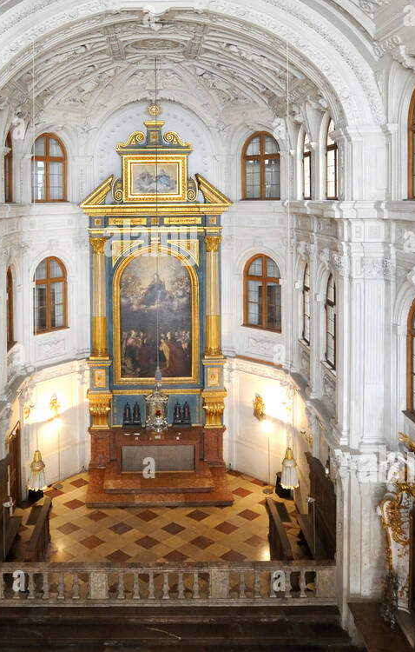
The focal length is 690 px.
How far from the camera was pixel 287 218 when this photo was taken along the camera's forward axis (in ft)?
52.2

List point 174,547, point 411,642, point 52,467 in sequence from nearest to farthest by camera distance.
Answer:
point 411,642
point 174,547
point 52,467

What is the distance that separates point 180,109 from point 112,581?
11628mm

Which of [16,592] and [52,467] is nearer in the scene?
[16,592]

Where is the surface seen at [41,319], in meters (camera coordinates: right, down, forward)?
(-4.12, -0.17, 16.73)

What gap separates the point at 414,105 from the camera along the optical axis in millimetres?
9711

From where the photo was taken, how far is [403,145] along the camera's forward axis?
10073 millimetres

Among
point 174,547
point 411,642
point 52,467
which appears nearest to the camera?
point 411,642

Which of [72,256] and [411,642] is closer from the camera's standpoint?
[411,642]

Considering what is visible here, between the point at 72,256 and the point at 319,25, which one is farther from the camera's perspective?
the point at 72,256

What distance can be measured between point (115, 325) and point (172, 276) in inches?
76.9

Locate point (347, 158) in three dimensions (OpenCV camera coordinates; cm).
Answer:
(216, -260, 1071)

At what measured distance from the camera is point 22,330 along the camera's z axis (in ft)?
50.5

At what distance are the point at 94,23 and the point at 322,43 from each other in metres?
3.59

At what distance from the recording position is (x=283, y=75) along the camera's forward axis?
41.9 ft

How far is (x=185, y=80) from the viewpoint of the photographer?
17.1m

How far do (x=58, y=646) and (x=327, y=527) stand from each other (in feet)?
16.4

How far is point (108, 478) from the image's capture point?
55.1 feet

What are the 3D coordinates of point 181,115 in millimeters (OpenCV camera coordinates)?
(-705, -5570, 17830)

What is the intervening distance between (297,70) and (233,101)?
5.72 m

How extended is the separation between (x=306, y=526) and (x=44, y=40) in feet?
32.9

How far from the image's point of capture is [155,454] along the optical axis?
17199 millimetres

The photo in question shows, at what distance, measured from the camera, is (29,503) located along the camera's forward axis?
15545mm
